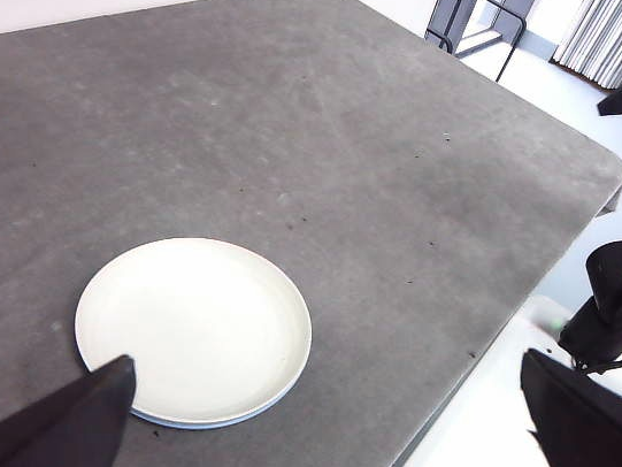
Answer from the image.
Looking through the camera, pixel <454, 76> is about 1.018 meters away.
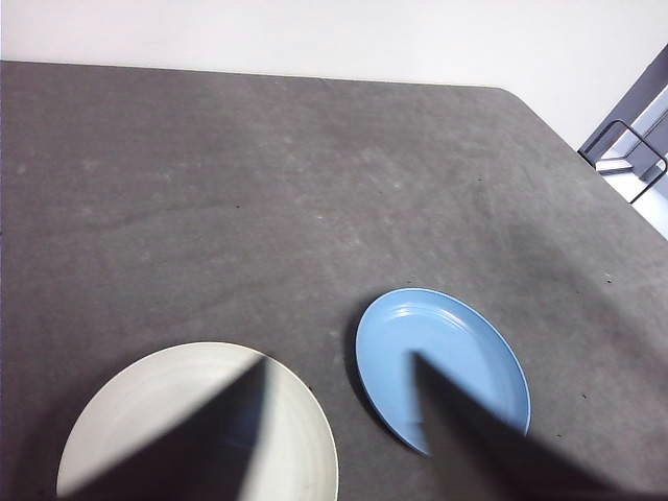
Looking through the camera, the blue plate located at <459, 346> is about 0.548 meters away.
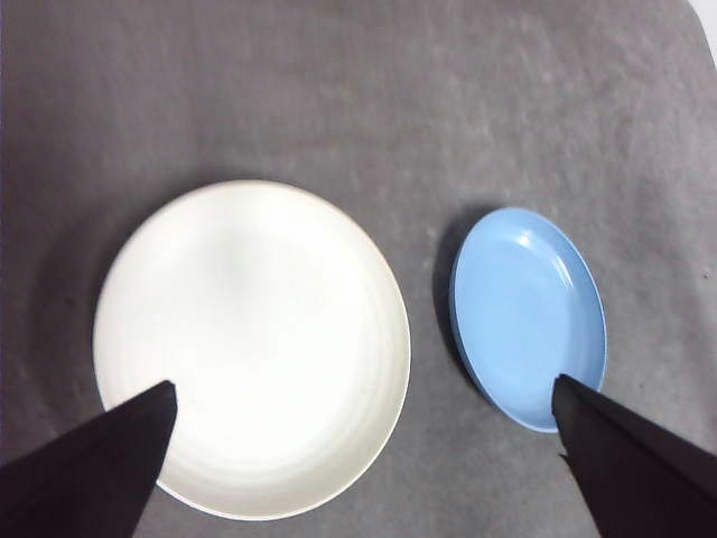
Looking through the camera, the white plate located at <252, 348> is about 0.328 meters away.
